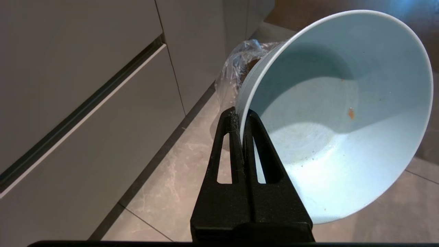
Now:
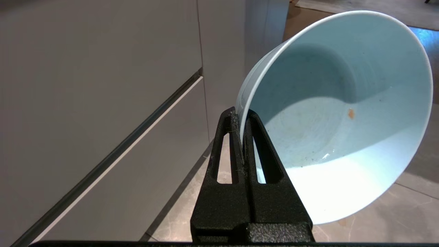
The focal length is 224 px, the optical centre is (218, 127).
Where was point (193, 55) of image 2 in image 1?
[149, 19]
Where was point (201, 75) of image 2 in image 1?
[164, 43]
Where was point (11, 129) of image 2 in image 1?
out of view
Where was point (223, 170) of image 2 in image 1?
[200, 143]
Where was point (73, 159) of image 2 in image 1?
out of view
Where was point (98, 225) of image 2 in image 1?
[48, 206]
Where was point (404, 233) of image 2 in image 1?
[377, 209]
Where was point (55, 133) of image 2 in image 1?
out of view
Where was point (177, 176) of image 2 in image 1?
[147, 151]
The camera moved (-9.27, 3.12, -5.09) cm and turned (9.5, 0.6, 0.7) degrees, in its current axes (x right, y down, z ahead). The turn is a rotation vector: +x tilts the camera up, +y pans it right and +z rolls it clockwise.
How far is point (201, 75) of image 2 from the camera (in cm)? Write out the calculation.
Match in image 1: (164, 43)
Lens distortion: small
Corrected for the turn = (164, 43) rotated by (-9.5, -0.6, -0.7) degrees = (163, 84)
Shift in x = 163 - 201 = -38 px
Pixels from centre = 163 - 218 = -55 px
Depth = (focal length * move right - pixels from centre * move ahead) / shift = (224 * (-9.27) - (-55) * (-5.09)) / (-38) = (-2076.48 - 279.95) / (-38) = -2356.43 / (-38) = 62.0 cm
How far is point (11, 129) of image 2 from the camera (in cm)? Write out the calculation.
Match in image 1: out of view, so can't triangulate
Depth by eye ≈ 26.6 cm
